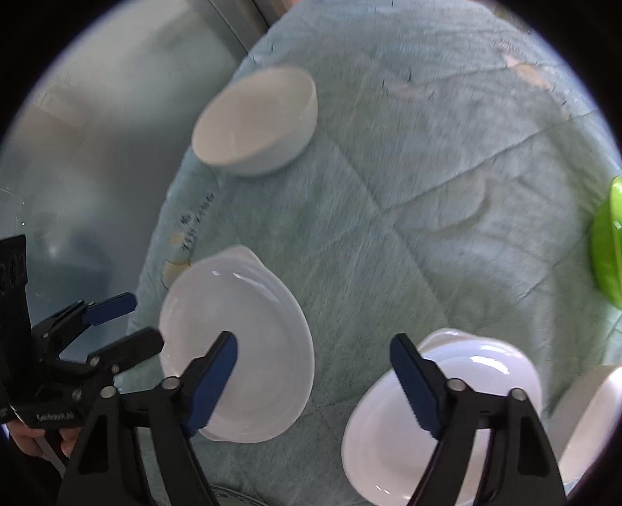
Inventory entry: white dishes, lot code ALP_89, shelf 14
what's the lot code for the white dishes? The lot code for the white dishes is ALP_89.
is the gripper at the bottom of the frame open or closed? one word Open
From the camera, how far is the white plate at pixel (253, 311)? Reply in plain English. 15.6 cm.
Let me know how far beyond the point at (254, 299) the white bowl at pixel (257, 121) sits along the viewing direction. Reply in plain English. Just about 2.4 cm.
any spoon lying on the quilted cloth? No, there's no spoon on the quilted cloth.
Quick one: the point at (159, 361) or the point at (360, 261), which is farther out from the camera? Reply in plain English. the point at (159, 361)
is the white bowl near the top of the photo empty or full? The white bowl near the top is empty.
